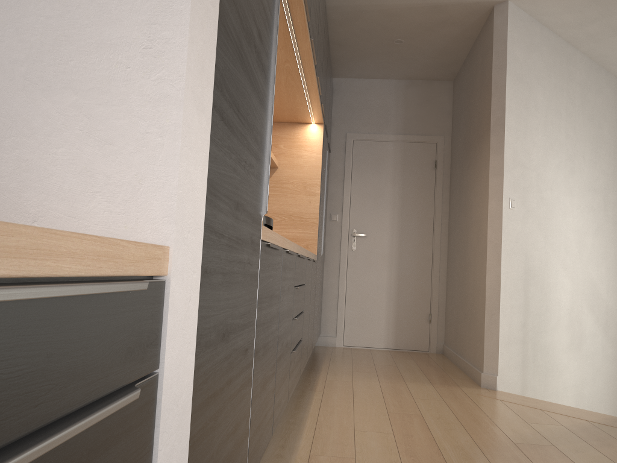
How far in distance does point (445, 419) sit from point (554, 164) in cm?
238

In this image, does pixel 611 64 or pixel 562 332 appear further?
pixel 611 64

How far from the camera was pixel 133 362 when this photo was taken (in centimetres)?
64

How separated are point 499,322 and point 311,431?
1.75m

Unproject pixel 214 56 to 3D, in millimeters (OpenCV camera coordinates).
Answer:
(-162, -300, 916)

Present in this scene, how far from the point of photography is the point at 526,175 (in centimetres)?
387

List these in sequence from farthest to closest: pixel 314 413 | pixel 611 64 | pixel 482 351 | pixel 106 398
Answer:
pixel 611 64 → pixel 482 351 → pixel 314 413 → pixel 106 398

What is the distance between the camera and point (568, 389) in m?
4.24

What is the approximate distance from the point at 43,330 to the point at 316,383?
3.16 metres

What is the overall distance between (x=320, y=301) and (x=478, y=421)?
2391 mm

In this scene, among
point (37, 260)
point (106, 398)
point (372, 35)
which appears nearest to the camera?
point (37, 260)

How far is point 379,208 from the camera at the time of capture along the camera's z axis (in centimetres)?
531

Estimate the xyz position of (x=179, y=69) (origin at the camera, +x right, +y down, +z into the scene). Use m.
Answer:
(-0.19, -0.23, 0.77)

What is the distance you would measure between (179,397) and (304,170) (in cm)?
342

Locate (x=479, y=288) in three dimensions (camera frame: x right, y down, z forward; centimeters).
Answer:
(124, 41, 388)

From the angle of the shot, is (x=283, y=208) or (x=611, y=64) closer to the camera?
(x=283, y=208)

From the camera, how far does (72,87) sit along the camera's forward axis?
78 cm

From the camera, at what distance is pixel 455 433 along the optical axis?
2.52 metres

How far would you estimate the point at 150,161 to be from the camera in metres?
0.76

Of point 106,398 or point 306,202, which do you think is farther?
point 306,202

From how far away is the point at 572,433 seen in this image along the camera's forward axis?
2634mm

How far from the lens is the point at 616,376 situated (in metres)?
4.88

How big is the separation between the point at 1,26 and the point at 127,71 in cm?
21
